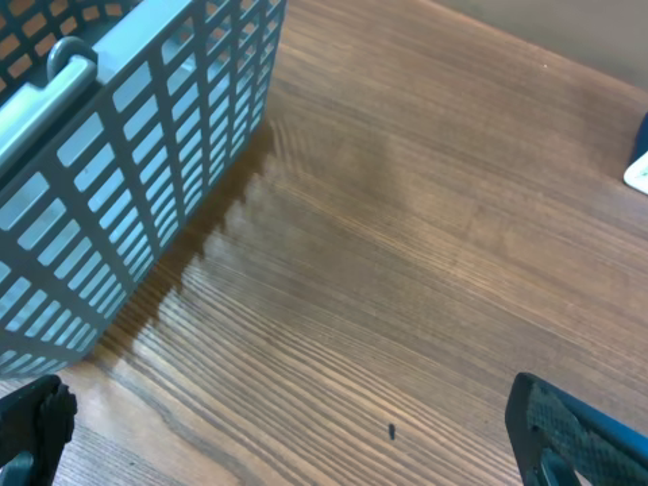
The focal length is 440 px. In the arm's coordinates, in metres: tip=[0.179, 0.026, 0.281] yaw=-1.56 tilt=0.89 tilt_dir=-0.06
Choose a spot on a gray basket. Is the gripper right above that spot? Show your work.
Gray basket: at (6, 262)
Where the gripper would land: (256, 432)
Error right in the image ≈ -0.116 m
Error up in the image ≈ 0.062 m
Image right, in the arm's axes = (cos(yaw), sin(yaw)) = (cos(-1.56), sin(-1.56)) = (0.011, -1.000)
Image up, in the arm's axes = (-sin(yaw), cos(yaw)) = (1.000, 0.011)
Move = error right × image right + error up × image up = -0.116 × (0.011, -1.000) + 0.062 × (1.000, 0.011) = (0.061, 0.117) m
Goal = tip + move = (0.179, 0.026) + (0.061, 0.117) = (0.240, 0.143) m
Distance to move = √(0.061² + 0.117²) = 0.132 m
Lined up (within 0.02 m)? 0.132 ≥ 0.02, so no
